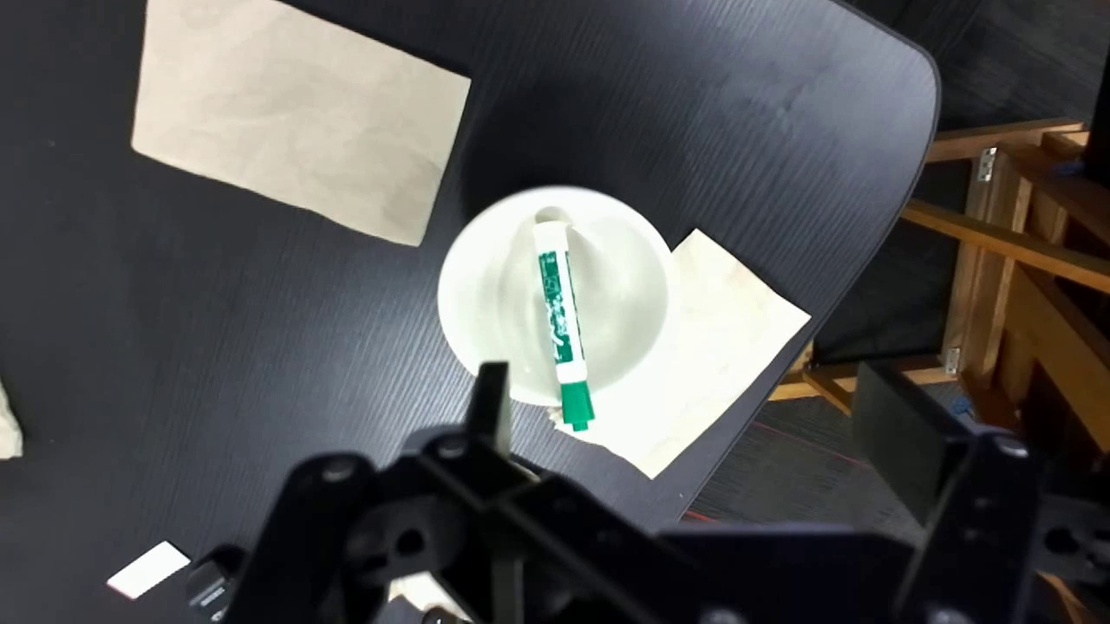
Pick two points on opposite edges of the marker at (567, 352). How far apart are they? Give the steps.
Actual size ~ 12.6 cm
Endpoints: (549, 222), (579, 431)
Size in the image = sqrt((579 - 549)**2 + (431 - 222)**2) = 211 px
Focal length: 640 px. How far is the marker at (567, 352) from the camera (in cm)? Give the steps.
Distance from the camera = focal length * actual size / size in the image = 640 * 12.6 / 211 = 38.2 cm
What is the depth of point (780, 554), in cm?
9.1
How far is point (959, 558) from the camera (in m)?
0.080
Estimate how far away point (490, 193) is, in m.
0.373
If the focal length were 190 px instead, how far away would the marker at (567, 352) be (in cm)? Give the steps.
Distance from the camera = focal length * actual size / size in the image = 190 * 12.6 / 211 = 11.3 cm
